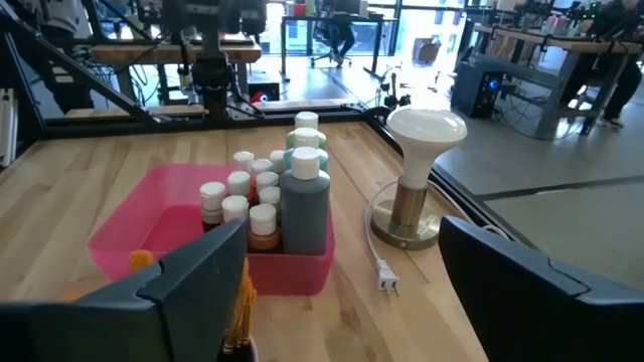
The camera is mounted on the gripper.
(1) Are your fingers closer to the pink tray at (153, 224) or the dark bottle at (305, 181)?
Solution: The dark bottle.
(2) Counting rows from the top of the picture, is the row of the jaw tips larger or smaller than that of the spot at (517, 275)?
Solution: Smaller.
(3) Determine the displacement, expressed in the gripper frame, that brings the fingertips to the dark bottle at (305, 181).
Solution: Left: 1.0 inches; down: 2.1 inches; forward: 7.5 inches.
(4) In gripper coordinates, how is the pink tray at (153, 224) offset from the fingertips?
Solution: Left: 9.6 inches; down: 6.4 inches; forward: 12.1 inches.
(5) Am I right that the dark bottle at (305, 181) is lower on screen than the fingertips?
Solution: No.
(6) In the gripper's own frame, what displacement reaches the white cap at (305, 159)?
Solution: Left: 1.0 inches; down: 1.3 inches; forward: 7.4 inches.
